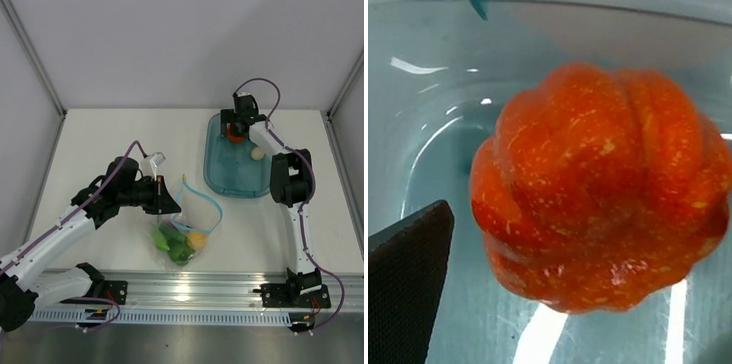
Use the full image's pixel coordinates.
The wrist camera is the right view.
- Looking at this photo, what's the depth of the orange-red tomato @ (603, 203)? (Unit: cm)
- 13.2 cm
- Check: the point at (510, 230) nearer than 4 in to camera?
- no
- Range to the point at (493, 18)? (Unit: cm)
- 17.1 cm
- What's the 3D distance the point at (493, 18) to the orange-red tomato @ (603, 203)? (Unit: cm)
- 8.3 cm
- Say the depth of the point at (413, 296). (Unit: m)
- 0.127 m
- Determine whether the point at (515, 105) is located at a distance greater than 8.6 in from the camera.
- no
